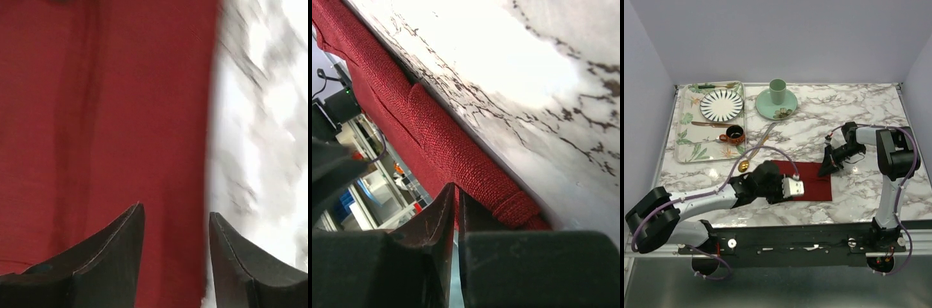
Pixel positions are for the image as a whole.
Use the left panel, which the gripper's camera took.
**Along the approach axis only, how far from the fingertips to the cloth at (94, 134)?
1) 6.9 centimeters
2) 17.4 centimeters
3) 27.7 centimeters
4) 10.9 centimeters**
1

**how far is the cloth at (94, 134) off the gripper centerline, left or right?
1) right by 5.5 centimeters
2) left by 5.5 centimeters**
2

